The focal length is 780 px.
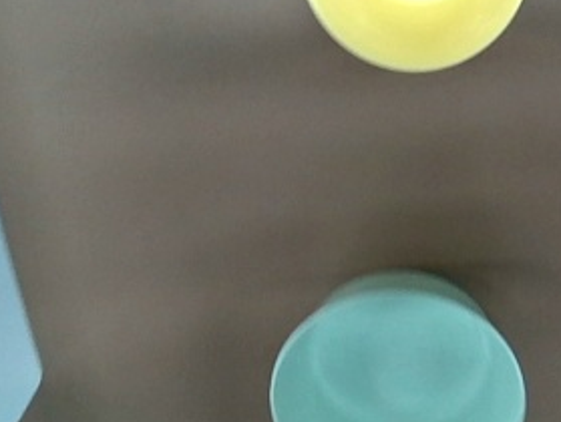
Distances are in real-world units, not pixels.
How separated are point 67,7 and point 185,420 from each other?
224 mm

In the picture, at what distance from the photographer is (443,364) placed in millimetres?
403

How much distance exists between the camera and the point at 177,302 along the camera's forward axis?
413mm

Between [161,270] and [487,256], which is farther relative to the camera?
[161,270]

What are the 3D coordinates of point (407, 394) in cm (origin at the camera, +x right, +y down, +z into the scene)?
(6.8, 9.9, 41.5)

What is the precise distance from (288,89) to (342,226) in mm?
72

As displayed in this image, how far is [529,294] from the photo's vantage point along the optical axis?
14.98 inches

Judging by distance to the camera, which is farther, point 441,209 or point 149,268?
point 149,268

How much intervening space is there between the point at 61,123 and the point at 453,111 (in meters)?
0.183

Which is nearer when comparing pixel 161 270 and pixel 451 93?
pixel 451 93

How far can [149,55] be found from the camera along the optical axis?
0.365 metres

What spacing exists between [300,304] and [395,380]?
2.62 inches

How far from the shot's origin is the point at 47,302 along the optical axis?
42.6cm

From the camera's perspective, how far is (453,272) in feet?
1.256

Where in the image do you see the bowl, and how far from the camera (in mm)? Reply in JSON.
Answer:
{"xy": [397, 388], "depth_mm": 414}

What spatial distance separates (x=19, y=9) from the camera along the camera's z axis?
0.367 m

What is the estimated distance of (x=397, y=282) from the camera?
1.232 feet

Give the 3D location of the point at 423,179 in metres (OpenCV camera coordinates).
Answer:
(0.068, -0.015, 0.366)
